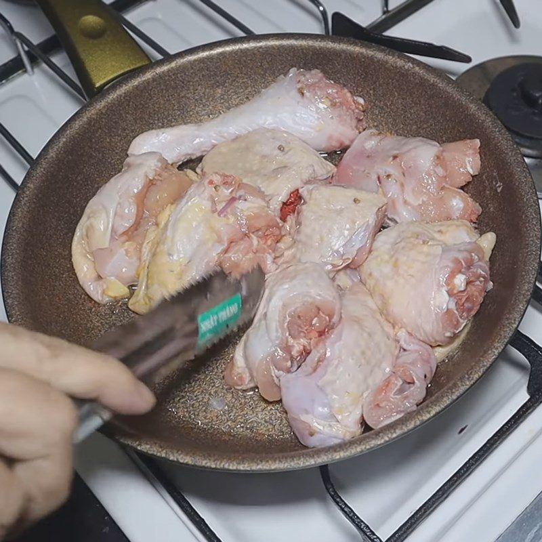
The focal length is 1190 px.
Is the green label on spatula seen at (219, 319) bigger than the raw chicken piece seen at (268, 110), or the other way around?
The raw chicken piece
Quick check: how far is the raw chicken piece seen at (268, 110) from the metal spatula seen at (175, 332) in centimeters?
About 17.8 cm
Compare the depth of the metal spatula seen at (175, 332) and the raw chicken piece seen at (268, 110). Which is farther?
The raw chicken piece
